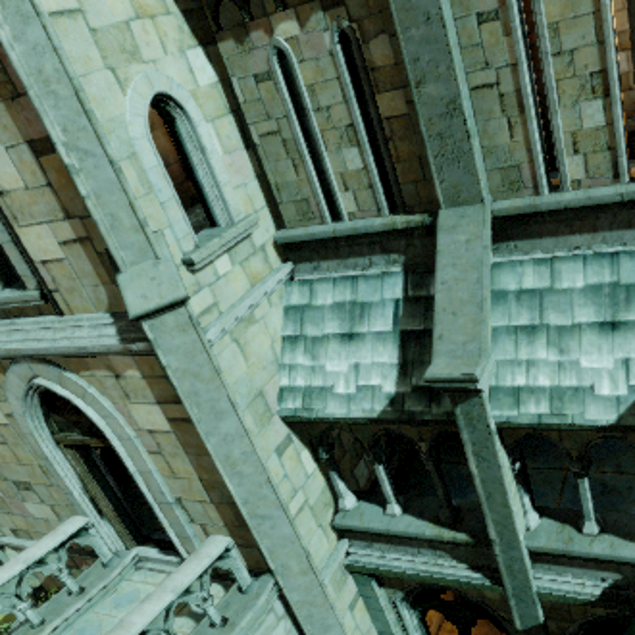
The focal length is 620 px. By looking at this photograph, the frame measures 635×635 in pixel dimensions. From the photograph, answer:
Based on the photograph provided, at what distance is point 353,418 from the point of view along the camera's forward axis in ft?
29.3

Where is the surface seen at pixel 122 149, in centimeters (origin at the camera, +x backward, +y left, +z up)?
(-764, 217, 194)

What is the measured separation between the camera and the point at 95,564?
455 inches

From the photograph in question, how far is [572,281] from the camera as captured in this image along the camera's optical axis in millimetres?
7316

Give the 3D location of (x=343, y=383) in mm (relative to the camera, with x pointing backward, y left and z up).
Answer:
(-9011, -439, -975)

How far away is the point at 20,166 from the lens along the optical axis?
788 centimetres

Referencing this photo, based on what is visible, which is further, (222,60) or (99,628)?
(99,628)

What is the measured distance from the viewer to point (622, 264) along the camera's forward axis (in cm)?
699

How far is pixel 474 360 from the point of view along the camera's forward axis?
7200 mm

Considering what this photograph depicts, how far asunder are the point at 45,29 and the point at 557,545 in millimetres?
8769

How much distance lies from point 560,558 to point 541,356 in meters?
3.37

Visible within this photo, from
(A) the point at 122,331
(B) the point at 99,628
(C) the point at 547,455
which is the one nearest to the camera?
(A) the point at 122,331

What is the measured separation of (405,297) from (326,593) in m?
4.81

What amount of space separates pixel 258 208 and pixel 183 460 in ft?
12.6

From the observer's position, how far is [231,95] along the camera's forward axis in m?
9.19

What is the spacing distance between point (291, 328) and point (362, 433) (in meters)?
1.97

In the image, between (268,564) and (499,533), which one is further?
(268,564)

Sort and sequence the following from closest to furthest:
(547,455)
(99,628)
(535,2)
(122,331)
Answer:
(535,2) < (122,331) < (99,628) < (547,455)

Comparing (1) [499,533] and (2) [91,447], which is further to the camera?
(2) [91,447]

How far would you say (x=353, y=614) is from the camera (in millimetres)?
11065

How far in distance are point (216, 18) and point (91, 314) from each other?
165 inches

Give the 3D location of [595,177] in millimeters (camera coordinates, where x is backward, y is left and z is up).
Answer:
(-6950, -3346, 1672)

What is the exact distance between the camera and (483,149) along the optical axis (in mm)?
7476
